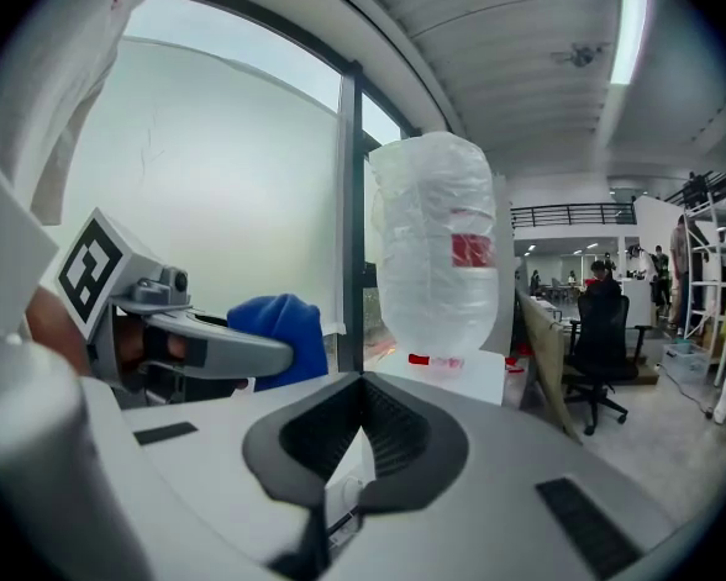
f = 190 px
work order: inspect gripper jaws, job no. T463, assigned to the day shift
Query: I'd like the distance from the camera to point (277, 284). In m, please. Reply in plain English.
Result: In this image, the depth of point (277, 284) is roughly 0.728m.
Query: Which of the cloth at (277, 332) and the bottle at (437, 242) is at the front, depth-wise? Reply in plain English.
Result: In this photo, of the cloth at (277, 332) and the bottle at (437, 242), the one closer to the camera is the cloth.
Query: Which sits closer to the camera, point (341, 204) or point (484, 389), in this frame? Reply in plain English.
Result: When point (341, 204) and point (484, 389) are compared by distance to the camera, the closer is point (484, 389).
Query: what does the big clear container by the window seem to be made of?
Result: clear plastic
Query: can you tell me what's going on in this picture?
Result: a gripper's dark jaws are in the foreground, with another gripper holding something blue on the left, a big clear bottle by a window, and people in a workspace in the background.
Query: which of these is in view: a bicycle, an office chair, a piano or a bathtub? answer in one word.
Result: chair
Query: At what distance from the camera does point (405, 200) appear? In m, please. Reply in plain English.
Result: Point (405, 200) has a depth from the camera of 0.299m.
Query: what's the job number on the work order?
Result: T463
